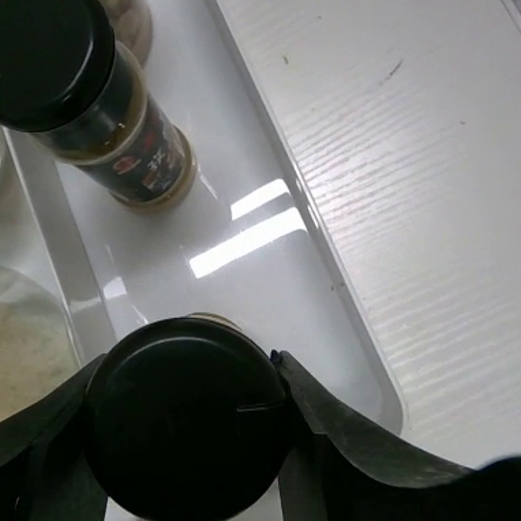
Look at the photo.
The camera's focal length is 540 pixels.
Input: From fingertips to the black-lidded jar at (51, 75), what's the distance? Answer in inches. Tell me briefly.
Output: Estimated at 3.2 in.
